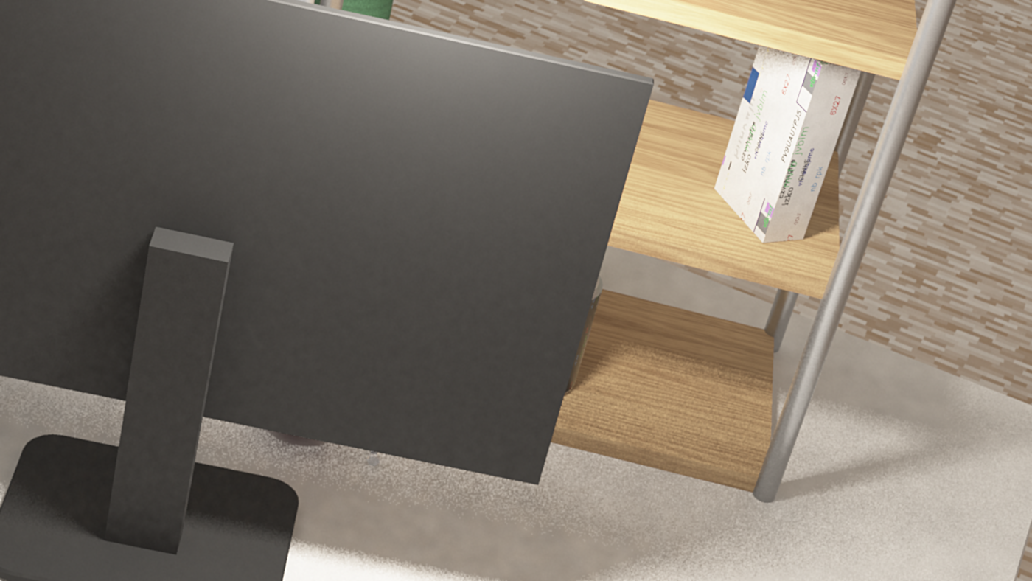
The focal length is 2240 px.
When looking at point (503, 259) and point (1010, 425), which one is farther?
point (1010, 425)

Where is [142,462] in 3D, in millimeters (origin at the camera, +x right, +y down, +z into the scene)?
(-274, 126, 1642)

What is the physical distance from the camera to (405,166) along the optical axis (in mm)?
1524

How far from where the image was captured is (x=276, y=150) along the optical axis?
1522 millimetres

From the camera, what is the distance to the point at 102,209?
1555 mm

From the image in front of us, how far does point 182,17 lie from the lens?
1.470m

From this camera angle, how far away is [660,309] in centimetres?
210.1

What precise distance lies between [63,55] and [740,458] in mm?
730

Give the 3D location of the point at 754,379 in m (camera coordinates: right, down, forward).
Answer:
(0.217, 0.081, 2.039)

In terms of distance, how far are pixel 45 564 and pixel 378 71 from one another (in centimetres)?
46.1

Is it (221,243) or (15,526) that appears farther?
(15,526)

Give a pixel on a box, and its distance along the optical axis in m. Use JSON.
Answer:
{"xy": [784, 141], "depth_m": 1.793}

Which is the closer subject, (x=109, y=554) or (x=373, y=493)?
(x=109, y=554)

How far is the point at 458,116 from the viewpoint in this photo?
1501mm

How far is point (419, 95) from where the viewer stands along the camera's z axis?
149.4 centimetres

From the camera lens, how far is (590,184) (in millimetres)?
1525

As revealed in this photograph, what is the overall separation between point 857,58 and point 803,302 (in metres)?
1.681

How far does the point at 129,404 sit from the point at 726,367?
0.639 metres
